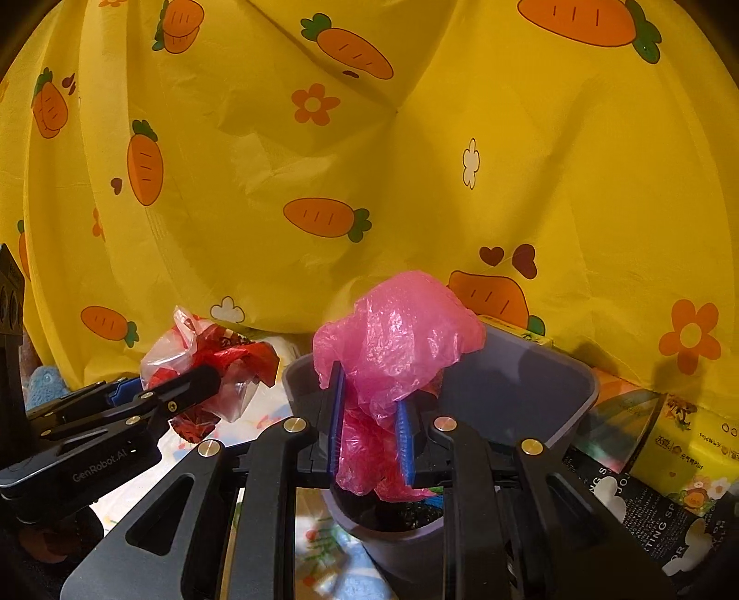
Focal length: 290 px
Q: Camera distance of the crumpled pink plastic bag @ (x=396, y=341), in cm? Reply in plain English.
A: The crumpled pink plastic bag @ (x=396, y=341) has a depth from the camera of 9.0 cm.
Q: What's the depth of the grey bin @ (x=530, y=378) in this frame, in cm? Reply in plain English.
A: The camera sees the grey bin @ (x=530, y=378) at a depth of 25.1 cm.
Q: Estimate the camera's range to point (x=204, y=176). I need it in cm. Reply in plain English.
A: Point (x=204, y=176) lies at roughly 43.2 cm from the camera.
Q: Farther one, point (x=527, y=468) or point (x=366, y=448)? Reply in plain English.
A: Measured from the camera, the farther of point (x=527, y=468) and point (x=366, y=448) is point (x=366, y=448).
Q: Point (x=480, y=452) is it farther from camera than point (x=418, y=86)?
A: no
Q: Tell me how far into the scene point (x=306, y=116) sits, measured from the camera. I need it in cm. Reply in plain English.
A: The camera sees point (x=306, y=116) at a depth of 42.2 cm.
Q: What's the distance from my viewpoint to point (x=274, y=227), in cm? Reply in plain English.
A: From the look of it, point (x=274, y=227) is 51.3 cm from the camera.
